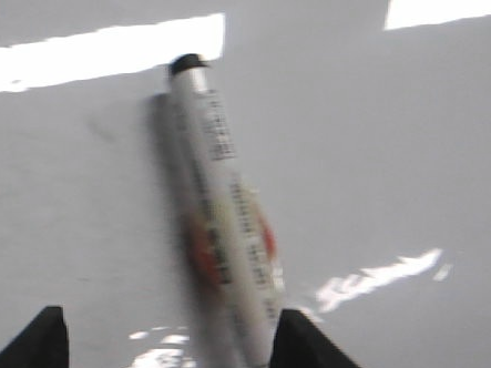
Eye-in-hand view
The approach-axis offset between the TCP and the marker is 5.0 centimeters.
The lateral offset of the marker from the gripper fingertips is 2.0 centimeters right.
